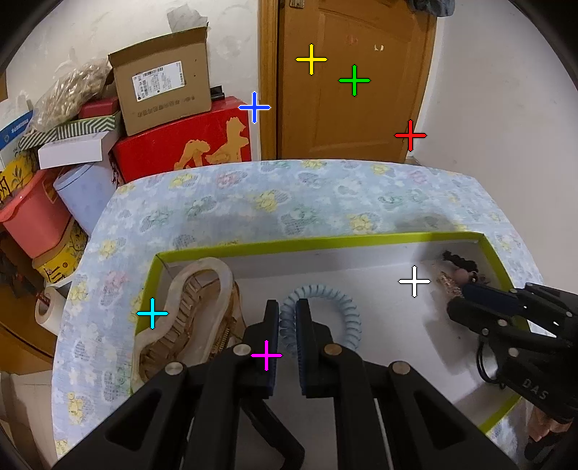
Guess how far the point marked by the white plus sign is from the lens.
Approximately 15.3 cm.
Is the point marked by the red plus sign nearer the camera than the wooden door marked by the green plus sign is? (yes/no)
No.
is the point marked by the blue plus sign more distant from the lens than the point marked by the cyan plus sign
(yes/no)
Yes.
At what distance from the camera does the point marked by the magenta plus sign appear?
Approximately 7.3 cm.
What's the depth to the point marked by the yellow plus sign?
Approximately 55.7 cm.
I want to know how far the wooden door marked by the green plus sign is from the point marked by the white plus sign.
Approximately 88.3 cm.
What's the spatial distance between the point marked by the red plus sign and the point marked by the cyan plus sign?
Approximately 139.8 cm.
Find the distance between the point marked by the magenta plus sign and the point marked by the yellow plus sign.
Approximately 84.3 cm.
